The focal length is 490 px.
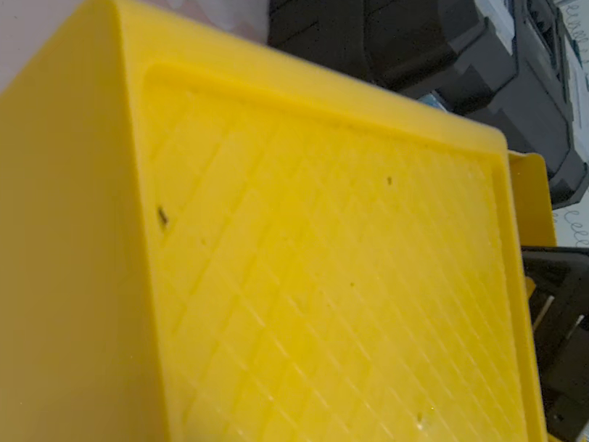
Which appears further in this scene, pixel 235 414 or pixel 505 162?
pixel 505 162

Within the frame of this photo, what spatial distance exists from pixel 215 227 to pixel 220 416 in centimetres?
3.3

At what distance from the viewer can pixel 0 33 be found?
0.276 m

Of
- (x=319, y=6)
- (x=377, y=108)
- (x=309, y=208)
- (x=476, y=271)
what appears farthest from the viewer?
(x=319, y=6)

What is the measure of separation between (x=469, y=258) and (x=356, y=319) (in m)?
0.077

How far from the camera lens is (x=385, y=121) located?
0.148m

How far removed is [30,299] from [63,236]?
19 millimetres

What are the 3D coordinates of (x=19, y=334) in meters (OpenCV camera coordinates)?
(-0.060, 0.023, 0.096)

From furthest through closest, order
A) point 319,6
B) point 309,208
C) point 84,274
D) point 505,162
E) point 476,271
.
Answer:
point 319,6 > point 505,162 > point 476,271 > point 309,208 > point 84,274

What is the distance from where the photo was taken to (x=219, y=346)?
0.089 m

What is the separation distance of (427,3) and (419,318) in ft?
0.979

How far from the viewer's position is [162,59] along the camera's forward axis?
0.277 ft

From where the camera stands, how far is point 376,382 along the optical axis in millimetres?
131

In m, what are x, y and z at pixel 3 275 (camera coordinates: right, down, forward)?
(-0.067, 0.011, 0.101)

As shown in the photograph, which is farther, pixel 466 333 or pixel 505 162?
pixel 505 162

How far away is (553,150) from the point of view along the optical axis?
54.5 cm

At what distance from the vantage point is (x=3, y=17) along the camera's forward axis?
0.921ft

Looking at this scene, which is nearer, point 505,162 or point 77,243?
point 77,243

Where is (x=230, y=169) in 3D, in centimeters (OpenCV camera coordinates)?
(-1.3, -0.9, 9.9)

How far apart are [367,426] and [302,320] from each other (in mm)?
34

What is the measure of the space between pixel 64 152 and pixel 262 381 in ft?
0.187

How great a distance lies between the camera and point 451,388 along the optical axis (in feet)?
0.539

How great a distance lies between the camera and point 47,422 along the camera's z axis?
0.089 m
